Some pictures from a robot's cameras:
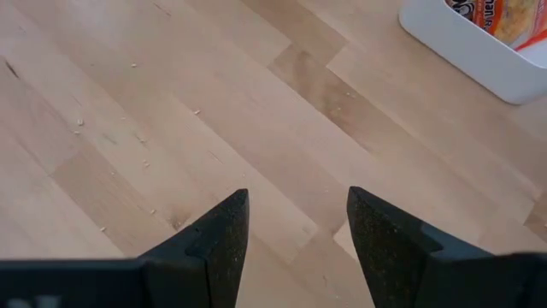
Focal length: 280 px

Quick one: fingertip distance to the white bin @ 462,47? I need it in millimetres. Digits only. 296
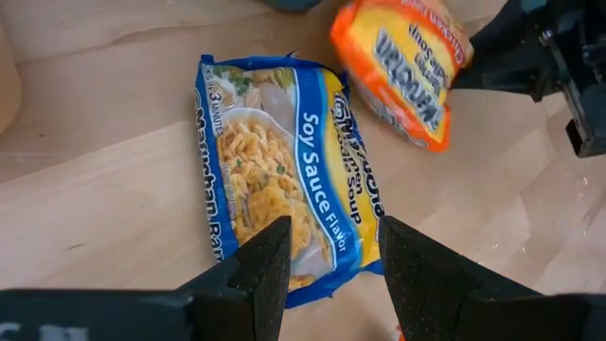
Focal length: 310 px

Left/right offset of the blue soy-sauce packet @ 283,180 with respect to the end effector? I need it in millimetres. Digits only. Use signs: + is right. -21
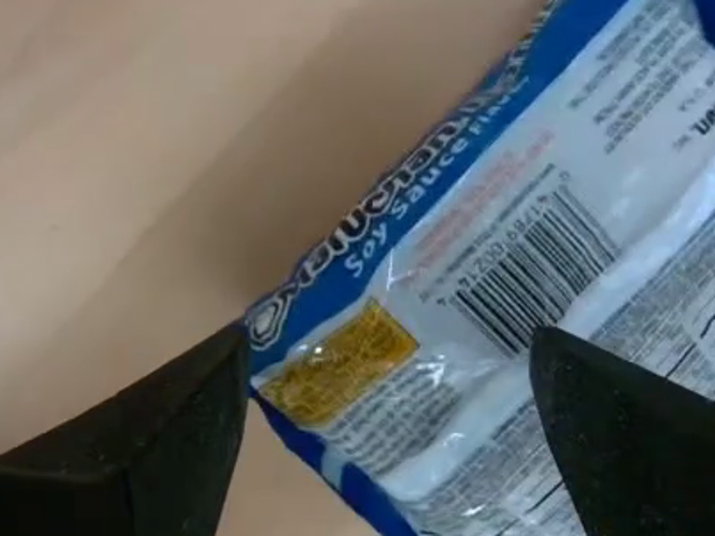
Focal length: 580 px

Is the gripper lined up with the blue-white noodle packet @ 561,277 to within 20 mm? no
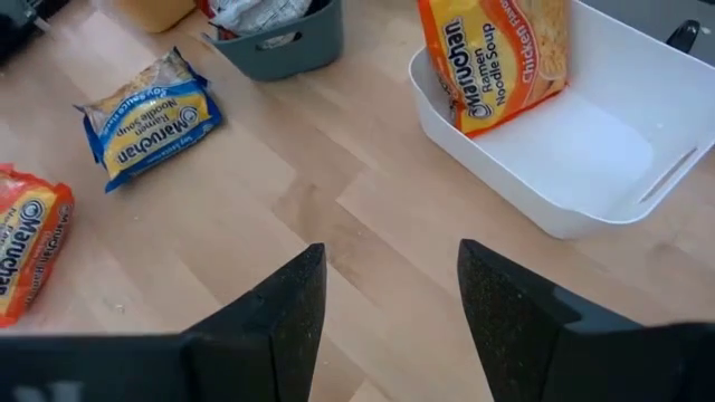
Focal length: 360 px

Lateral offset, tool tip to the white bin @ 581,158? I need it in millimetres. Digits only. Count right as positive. +186
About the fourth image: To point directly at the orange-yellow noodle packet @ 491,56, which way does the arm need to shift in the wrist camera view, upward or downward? up
